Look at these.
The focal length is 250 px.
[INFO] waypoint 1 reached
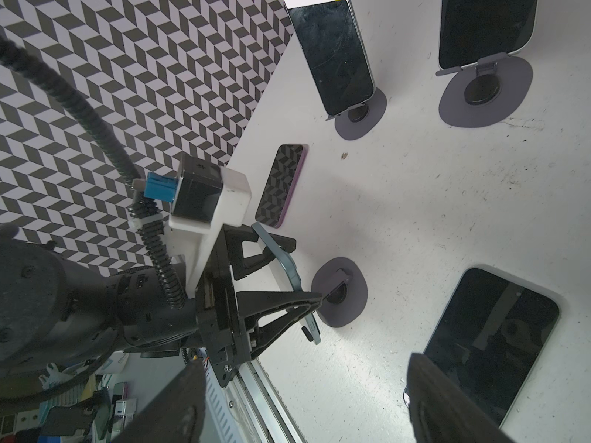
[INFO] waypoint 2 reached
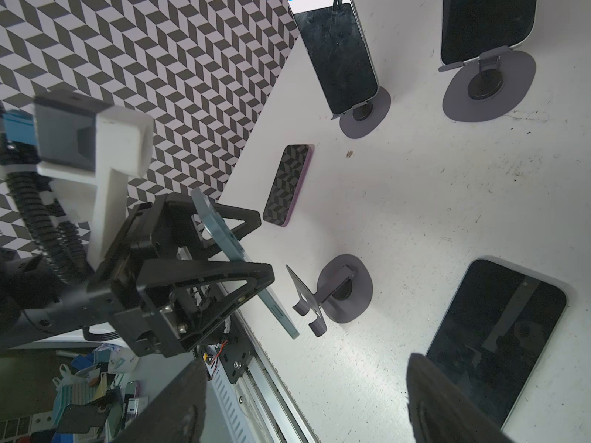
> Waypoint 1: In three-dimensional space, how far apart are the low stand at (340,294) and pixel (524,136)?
Best guess: 252 mm.
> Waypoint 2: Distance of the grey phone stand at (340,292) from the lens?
325 mm.
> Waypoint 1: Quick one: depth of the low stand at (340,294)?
I'd estimate 317 mm.
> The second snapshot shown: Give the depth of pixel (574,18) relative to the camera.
Roughly 256 mm from the viewpoint.
